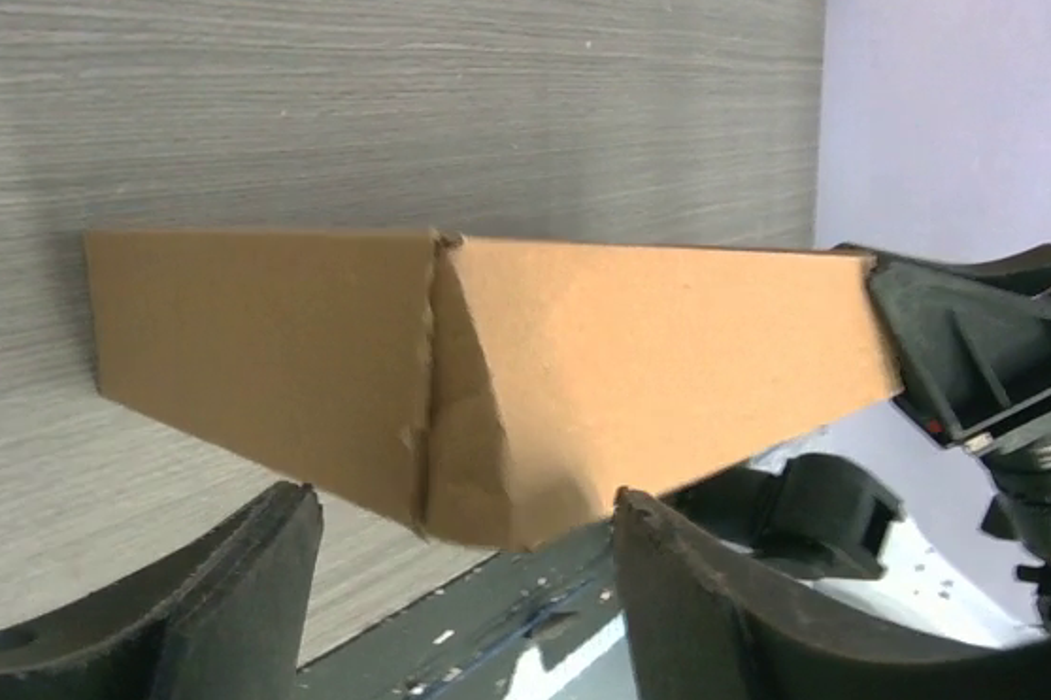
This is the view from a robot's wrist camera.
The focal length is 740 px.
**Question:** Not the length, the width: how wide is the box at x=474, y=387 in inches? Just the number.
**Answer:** 2.5

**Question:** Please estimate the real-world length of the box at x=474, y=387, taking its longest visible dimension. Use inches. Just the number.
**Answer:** 10.8

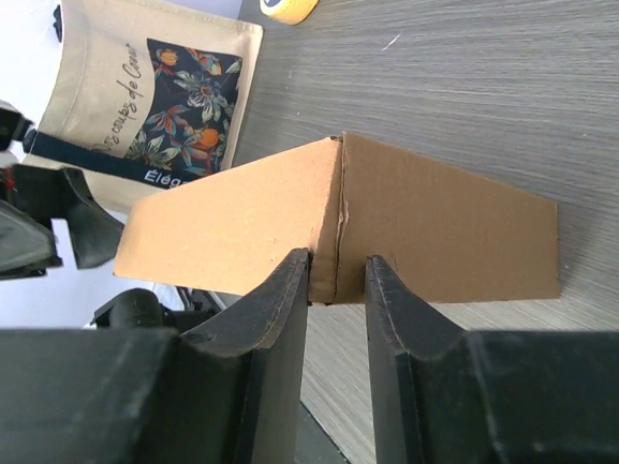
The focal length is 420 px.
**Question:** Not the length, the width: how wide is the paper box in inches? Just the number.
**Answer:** 2.2

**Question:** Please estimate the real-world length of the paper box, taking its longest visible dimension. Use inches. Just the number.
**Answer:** 12.3

